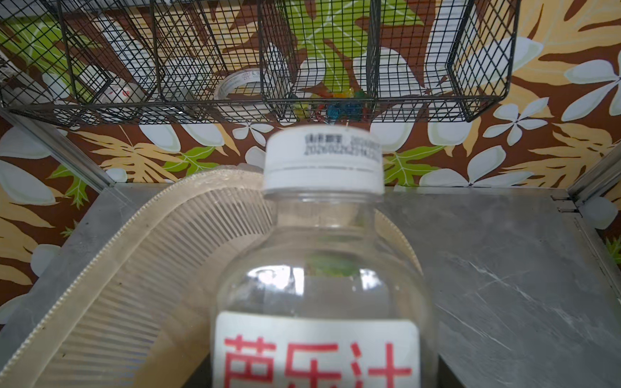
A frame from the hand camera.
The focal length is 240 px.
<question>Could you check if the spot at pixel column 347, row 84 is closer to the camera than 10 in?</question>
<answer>No</answer>
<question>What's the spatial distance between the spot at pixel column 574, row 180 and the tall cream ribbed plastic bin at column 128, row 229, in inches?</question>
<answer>About 31.1 in</answer>
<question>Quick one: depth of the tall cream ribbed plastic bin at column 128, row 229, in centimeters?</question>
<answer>About 20.6 cm</answer>
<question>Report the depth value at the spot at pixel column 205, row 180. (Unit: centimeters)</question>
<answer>About 23.2 cm</answer>
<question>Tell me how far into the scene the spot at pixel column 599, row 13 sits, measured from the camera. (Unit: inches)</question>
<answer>About 11.5 in</answer>
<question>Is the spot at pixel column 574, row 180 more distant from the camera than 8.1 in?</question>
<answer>Yes</answer>
